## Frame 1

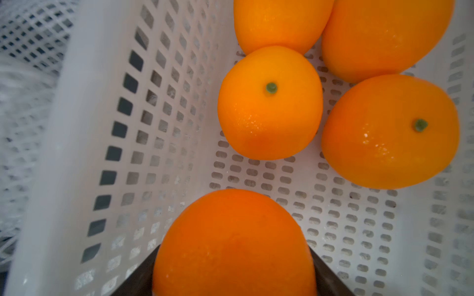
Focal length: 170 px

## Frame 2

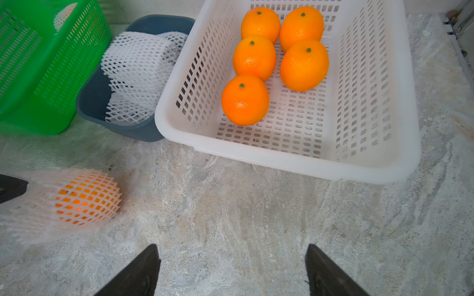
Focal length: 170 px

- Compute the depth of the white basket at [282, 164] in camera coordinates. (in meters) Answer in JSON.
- {"estimate_m": 0.161}
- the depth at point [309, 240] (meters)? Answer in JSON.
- {"estimate_m": 0.224}
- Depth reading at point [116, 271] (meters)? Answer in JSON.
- {"estimate_m": 0.241}
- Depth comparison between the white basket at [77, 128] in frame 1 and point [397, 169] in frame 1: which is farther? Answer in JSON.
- {"estimate": "point [397, 169] in frame 1"}
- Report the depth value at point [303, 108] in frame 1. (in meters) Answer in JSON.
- {"estimate_m": 0.103}
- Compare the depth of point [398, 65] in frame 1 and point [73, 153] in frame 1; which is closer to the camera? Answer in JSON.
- {"estimate": "point [73, 153] in frame 1"}
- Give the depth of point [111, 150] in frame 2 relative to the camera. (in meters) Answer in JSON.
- {"estimate_m": 0.319}
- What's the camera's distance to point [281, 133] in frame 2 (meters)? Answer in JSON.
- {"estimate_m": 0.278}
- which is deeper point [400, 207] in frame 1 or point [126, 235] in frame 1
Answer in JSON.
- {"estimate": "point [400, 207] in frame 1"}
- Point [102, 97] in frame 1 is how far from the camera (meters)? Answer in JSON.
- {"estimate_m": 0.066}
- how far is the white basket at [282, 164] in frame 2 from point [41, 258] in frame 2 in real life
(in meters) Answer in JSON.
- {"estimate_m": 0.389}
